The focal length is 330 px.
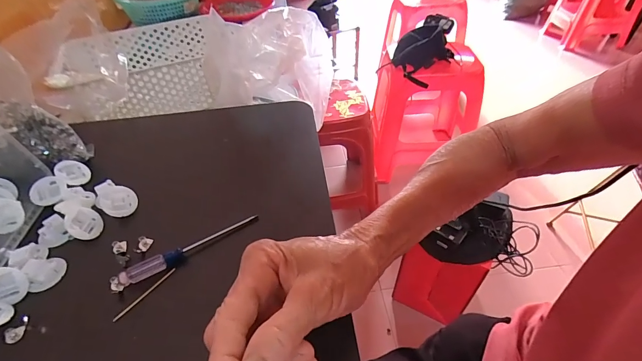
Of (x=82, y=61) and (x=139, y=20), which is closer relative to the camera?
(x=82, y=61)

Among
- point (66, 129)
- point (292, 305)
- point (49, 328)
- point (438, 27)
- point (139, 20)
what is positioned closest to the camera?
point (292, 305)

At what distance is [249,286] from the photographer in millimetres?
193

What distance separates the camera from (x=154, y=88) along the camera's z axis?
598 mm

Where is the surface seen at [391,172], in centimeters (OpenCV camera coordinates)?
(30.4, -3.4, 143.4)

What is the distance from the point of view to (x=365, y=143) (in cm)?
111.6

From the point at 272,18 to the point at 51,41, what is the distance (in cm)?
33.3

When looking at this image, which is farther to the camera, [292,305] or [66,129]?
[66,129]

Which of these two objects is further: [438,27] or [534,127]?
[438,27]

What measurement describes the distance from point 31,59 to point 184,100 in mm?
224

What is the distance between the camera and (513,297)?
3.730ft

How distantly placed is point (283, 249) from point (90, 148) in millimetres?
359

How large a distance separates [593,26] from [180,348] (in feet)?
9.440

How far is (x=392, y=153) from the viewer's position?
1.332 meters

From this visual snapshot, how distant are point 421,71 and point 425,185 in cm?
92.6

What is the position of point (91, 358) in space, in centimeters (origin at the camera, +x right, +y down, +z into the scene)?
(-17.9, 13.9, 25.9)

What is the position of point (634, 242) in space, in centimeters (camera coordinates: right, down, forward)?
(21.9, 4.3, 23.3)

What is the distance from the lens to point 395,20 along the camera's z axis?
1766 millimetres

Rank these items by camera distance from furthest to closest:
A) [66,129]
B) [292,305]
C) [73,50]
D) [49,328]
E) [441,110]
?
[441,110] → [73,50] → [66,129] → [49,328] → [292,305]

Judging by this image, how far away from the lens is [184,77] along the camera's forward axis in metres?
0.608

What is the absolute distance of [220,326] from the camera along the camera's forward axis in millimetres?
177

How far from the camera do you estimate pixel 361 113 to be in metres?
1.028

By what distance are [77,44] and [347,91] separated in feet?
2.442
